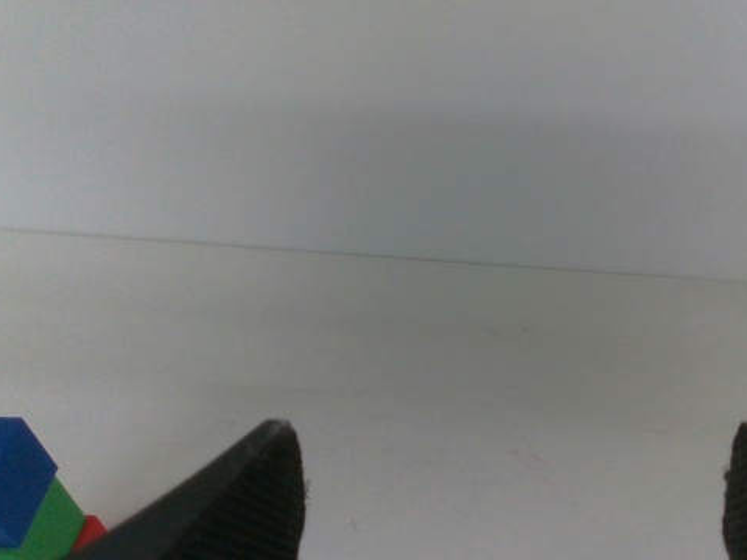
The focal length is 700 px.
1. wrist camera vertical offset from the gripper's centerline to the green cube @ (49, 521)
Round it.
down: 21 cm
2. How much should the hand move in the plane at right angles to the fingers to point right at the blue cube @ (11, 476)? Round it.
left: 26 cm, down: 16 cm
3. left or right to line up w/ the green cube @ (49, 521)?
left
